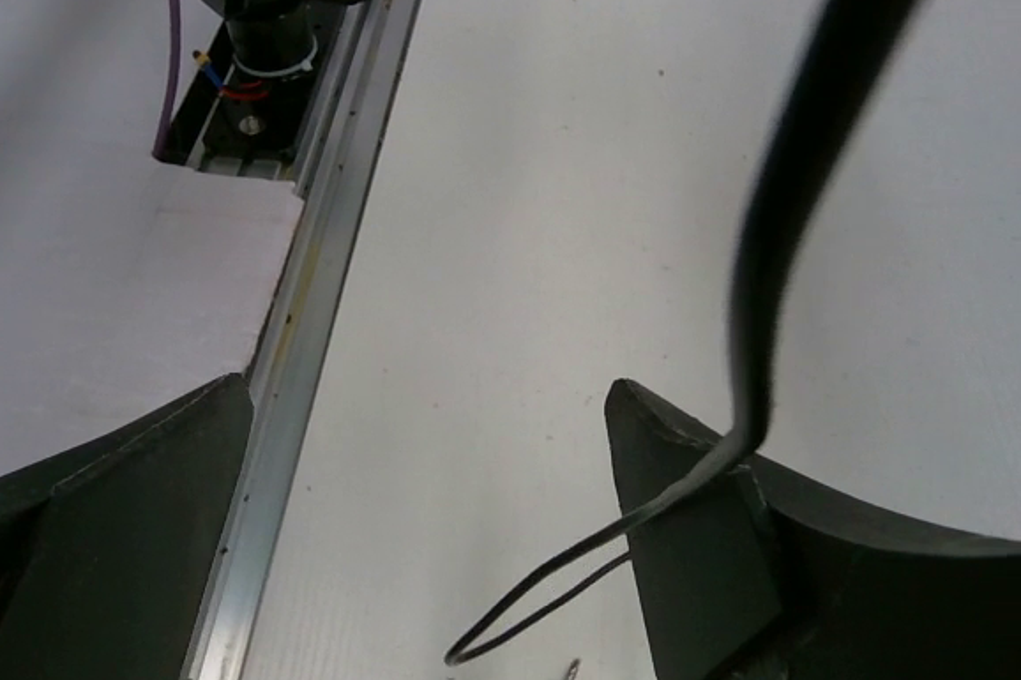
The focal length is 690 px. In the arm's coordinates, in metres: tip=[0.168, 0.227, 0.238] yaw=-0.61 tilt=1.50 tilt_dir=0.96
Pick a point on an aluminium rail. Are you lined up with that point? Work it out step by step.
Aluminium rail: at (306, 343)
Where the gripper would land if lowered vertically: (430, 620)
Gap right in the picture ≈ -0.079 m
Gap up in the picture ≈ 0.158 m
Picture right, in the arm's axes = (cos(yaw), sin(yaw)) = (cos(-0.61), sin(-0.61)) = (0.820, -0.573)
Picture up, in the arm's axes = (-sin(yaw), cos(yaw)) = (0.573, 0.820)
Move = gap right * picture right + gap up * picture up = -0.079 * (0.820, -0.573) + 0.158 * (0.573, 0.820) = (0.026, 0.175) m
Goal = tip + move = (0.168, 0.227) + (0.026, 0.175) = (0.194, 0.402) m
Length of the move = sqrt(0.026^2 + 0.175^2) = 0.177 m
Lined up (within 0.02 m)? 0.177 >= 0.02, so no
